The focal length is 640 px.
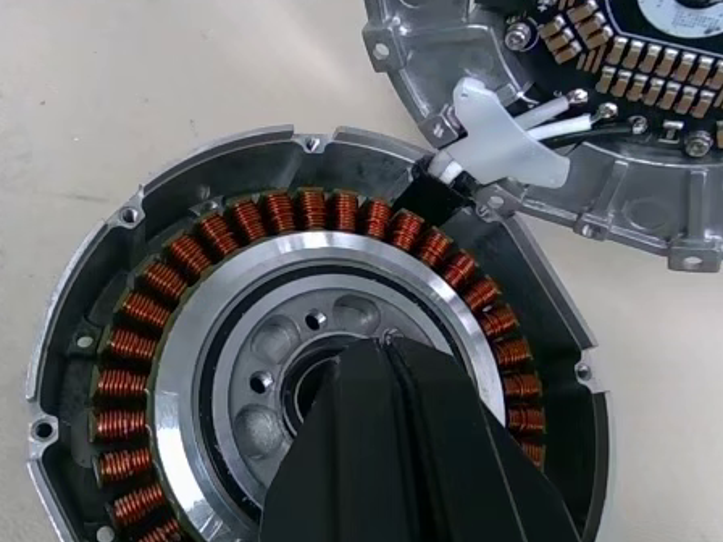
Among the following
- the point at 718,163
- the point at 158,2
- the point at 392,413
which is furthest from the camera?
the point at 158,2

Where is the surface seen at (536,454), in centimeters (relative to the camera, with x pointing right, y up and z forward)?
(3.1, -3.2, 11.3)

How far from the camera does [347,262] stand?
0.112m

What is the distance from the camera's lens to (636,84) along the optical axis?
0.100 metres

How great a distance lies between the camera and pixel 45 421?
0.084m

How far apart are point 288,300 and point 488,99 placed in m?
0.046

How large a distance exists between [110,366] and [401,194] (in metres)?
0.061

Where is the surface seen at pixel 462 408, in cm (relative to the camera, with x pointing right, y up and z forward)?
(1.1, -1.6, 7.3)

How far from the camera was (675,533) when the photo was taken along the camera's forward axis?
145 mm

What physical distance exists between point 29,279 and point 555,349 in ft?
0.322

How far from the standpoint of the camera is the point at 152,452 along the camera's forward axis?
3.63 inches

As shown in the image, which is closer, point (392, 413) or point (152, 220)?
point (392, 413)

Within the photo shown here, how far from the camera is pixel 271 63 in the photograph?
5.84 inches

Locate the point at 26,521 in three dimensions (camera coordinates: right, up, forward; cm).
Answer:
(-5.6, -4.2, 10.2)

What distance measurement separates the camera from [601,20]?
0.096m

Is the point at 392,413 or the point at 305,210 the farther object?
the point at 305,210

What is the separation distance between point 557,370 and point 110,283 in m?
0.080

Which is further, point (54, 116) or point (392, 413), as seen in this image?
point (54, 116)

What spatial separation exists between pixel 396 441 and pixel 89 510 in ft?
0.161

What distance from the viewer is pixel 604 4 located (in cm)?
9.5

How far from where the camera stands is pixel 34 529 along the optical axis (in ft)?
0.336

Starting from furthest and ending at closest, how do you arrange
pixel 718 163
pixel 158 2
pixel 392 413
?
1. pixel 158 2
2. pixel 718 163
3. pixel 392 413

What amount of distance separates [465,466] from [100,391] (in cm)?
5.6
